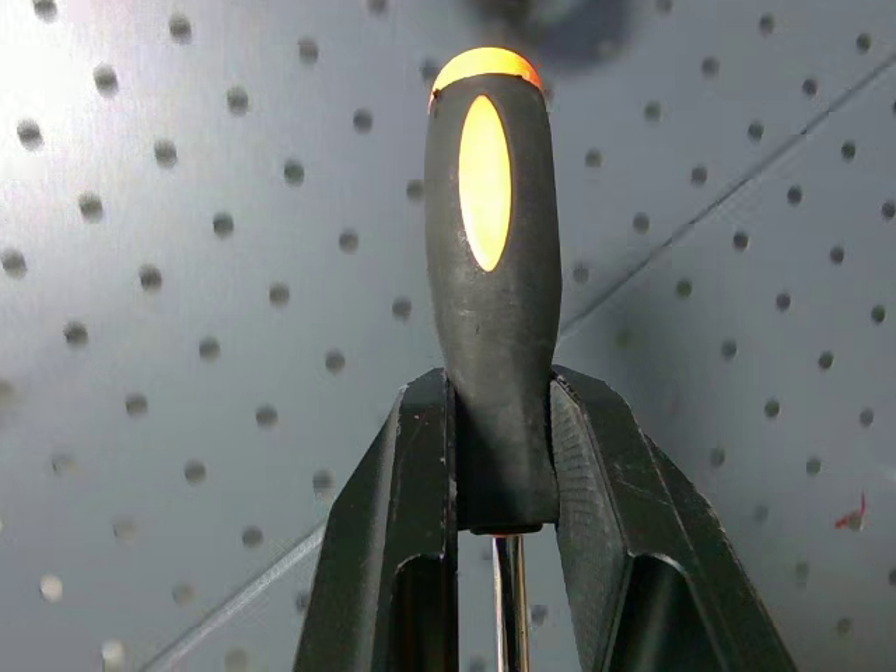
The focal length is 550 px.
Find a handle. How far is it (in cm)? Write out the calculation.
Location: (493, 241)
Endpoints: (478, 50), (514, 531)
Size in pixels = √((514 - 478)² + (531 - 50)²) = 482 px
Actual size ≈ 8.3 cm
Depth = focal length · actual size / size in pixels = 550 · 8.3 / 482 = 9.5 cm
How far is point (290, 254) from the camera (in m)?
0.182
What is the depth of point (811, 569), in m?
0.212
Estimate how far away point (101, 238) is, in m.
0.174
